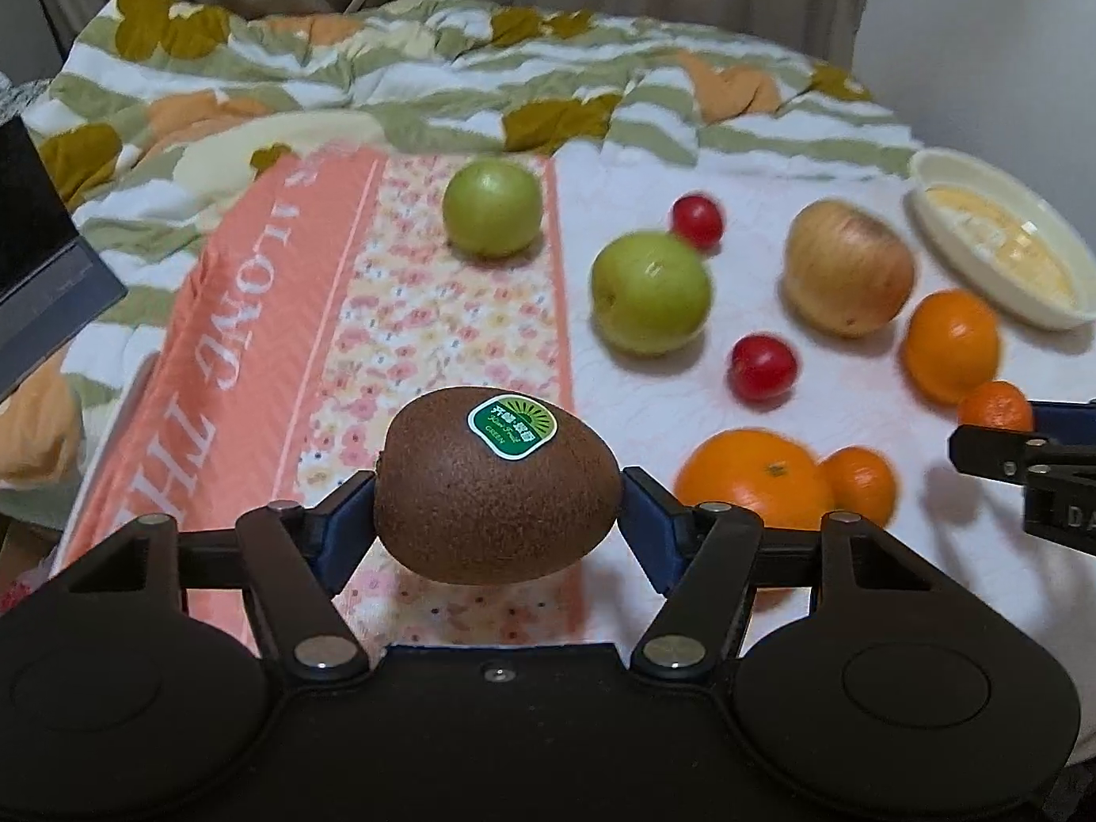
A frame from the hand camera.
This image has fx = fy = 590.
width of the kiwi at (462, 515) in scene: 6 cm.
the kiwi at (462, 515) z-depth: 12 cm.
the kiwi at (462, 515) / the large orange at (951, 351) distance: 24 cm.
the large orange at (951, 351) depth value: 22 cm.
